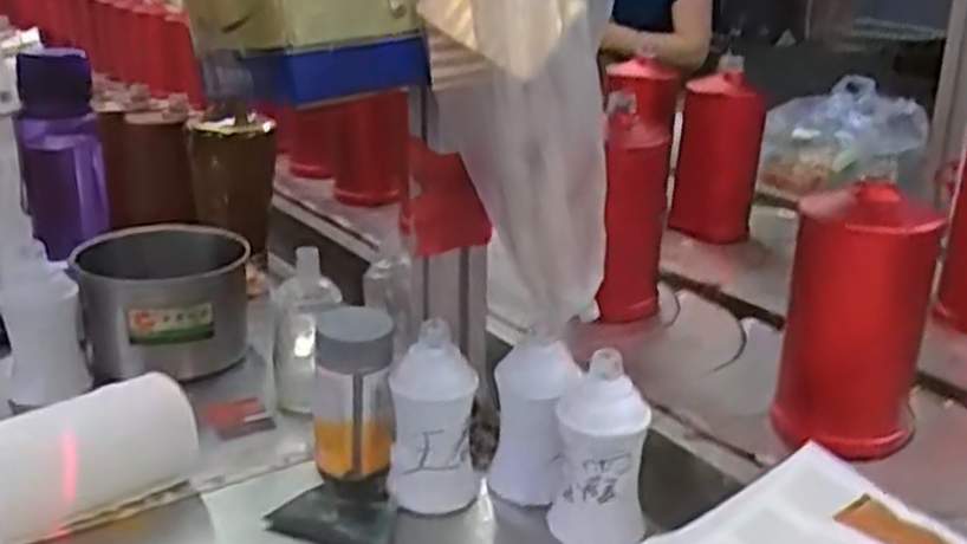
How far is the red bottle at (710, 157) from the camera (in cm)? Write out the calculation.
Opposite edges: (729, 71), (707, 242)
Actual size ≈ 18.9 cm
Size in pixels = √((729 - 707)² + (242 - 71)²) = 172 px
Focal length ≈ 930 px
Distance = focal length · actual size / size in pixels = 930 · 18.9 / 172 = 102.2 cm
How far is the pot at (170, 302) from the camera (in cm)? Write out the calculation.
Opposite edges: (68, 258), (249, 258)
Actual size ≈ 15.3 cm
Size in pixels = 249 - 68 = 181 px
Distance = focal length · actual size / size in pixels = 930 · 15.3 / 181 = 78.6 cm
